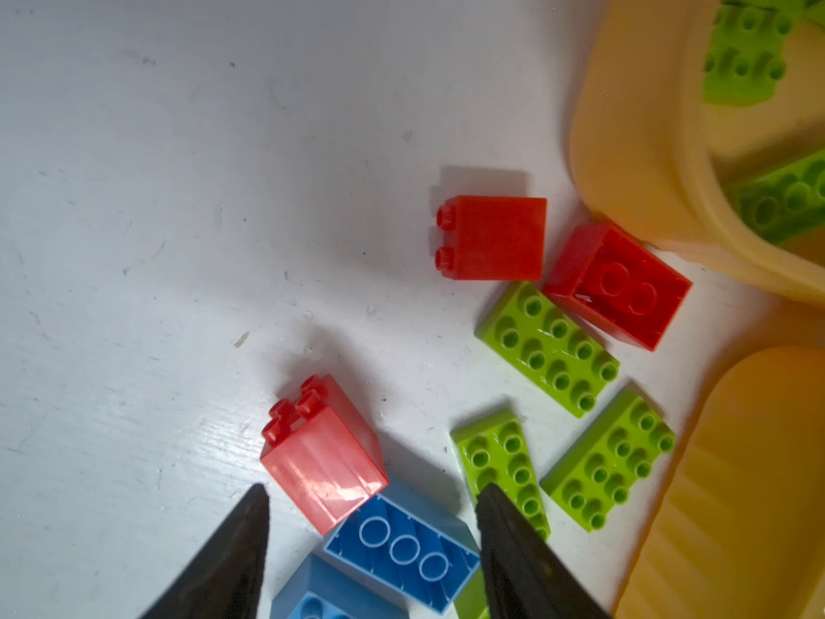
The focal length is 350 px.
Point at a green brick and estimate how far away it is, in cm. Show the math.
Pixel: (526, 329)
Edge pixels: (497, 305), (602, 389)
Span in pixels = sqrt((602 - 497)**2 + (389 - 305)**2) = 134 px
Physical span ~ 6.4 cm
Depth = focal length * physical span / span in pixels = 350 * 6.4 / 134 = 16.7 cm
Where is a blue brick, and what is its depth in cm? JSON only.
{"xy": [402, 540], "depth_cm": 15.2}
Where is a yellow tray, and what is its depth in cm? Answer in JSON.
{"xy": [756, 540], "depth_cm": 13.9}
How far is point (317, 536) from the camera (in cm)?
16.8
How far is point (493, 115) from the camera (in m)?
0.149
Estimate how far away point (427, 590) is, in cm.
15.6
